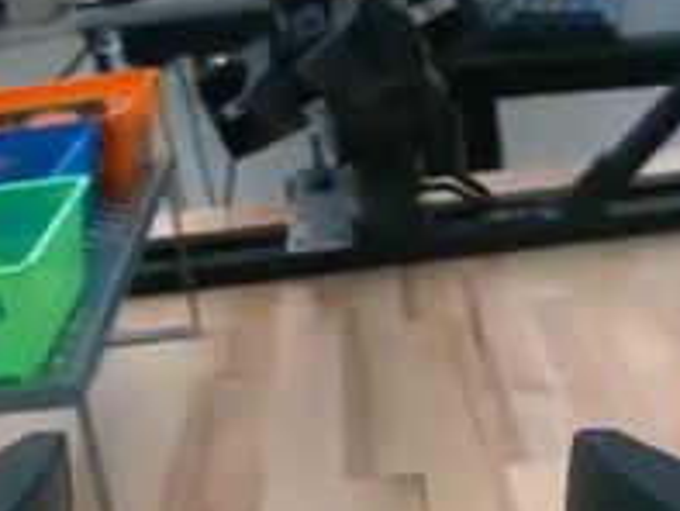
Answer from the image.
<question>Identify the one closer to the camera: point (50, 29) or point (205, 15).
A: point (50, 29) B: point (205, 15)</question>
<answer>B</answer>
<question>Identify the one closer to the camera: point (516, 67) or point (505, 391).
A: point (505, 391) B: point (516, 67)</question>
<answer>A</answer>
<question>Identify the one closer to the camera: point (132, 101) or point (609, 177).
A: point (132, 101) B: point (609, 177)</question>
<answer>A</answer>
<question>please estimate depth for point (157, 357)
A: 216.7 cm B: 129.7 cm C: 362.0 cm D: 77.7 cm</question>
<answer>D</answer>
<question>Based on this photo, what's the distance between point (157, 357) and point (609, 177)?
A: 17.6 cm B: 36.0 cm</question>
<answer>B</answer>
